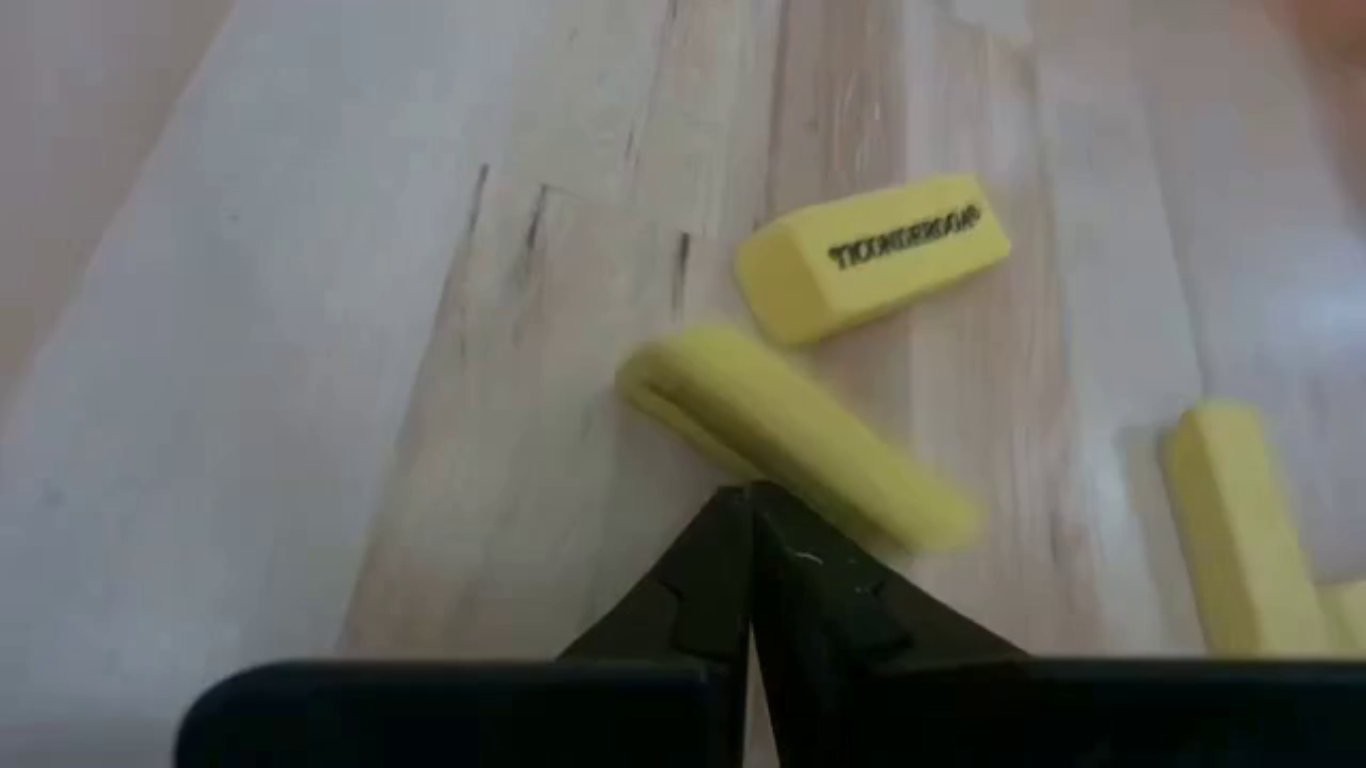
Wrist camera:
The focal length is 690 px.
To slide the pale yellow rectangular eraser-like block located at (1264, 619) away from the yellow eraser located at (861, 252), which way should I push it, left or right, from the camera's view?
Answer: right
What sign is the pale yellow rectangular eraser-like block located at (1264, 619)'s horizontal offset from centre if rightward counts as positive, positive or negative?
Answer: positive
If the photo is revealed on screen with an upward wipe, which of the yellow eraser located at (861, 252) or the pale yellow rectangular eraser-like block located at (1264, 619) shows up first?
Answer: the pale yellow rectangular eraser-like block
